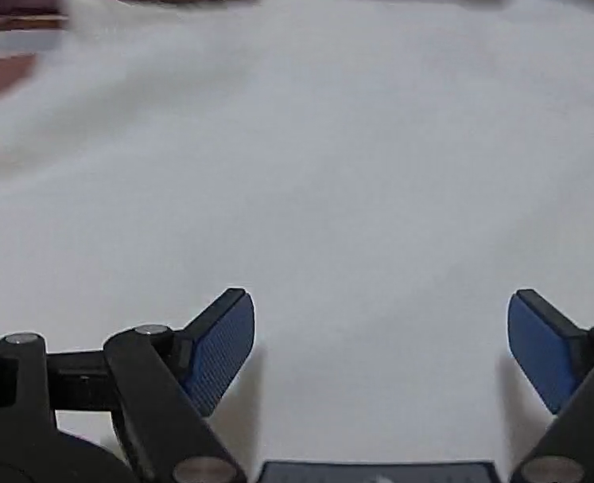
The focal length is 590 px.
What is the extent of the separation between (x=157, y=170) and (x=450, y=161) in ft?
0.457

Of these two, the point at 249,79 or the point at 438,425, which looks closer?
the point at 438,425

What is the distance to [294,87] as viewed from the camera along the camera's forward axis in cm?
32.1

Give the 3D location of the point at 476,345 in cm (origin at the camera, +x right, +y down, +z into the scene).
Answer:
(6.5, 3.9, 21.1)

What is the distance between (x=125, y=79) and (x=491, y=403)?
238mm

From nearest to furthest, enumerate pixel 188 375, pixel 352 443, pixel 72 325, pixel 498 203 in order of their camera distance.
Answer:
pixel 188 375 → pixel 352 443 → pixel 72 325 → pixel 498 203

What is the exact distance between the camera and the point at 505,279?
0.229 meters

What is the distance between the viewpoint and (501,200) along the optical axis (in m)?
0.258

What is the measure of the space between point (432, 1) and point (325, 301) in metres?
0.243

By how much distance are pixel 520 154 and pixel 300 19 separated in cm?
16.7

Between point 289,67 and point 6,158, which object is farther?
point 289,67

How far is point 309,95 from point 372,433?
0.193m

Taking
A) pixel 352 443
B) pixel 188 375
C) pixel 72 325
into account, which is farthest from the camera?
pixel 72 325

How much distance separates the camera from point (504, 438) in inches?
7.45

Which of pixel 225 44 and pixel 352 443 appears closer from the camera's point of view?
pixel 352 443

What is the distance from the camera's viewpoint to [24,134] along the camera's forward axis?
29.4cm

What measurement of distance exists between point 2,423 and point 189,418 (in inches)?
1.04

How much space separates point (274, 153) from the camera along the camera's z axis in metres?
0.288

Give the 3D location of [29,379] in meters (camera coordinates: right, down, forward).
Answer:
(-0.043, 0.023, 0.087)

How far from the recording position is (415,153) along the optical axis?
11.10 inches

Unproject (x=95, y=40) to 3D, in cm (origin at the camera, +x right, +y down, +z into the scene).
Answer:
(-11.4, -10.7, 30.4)

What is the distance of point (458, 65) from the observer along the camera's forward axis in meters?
0.335

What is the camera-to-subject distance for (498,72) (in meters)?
0.329
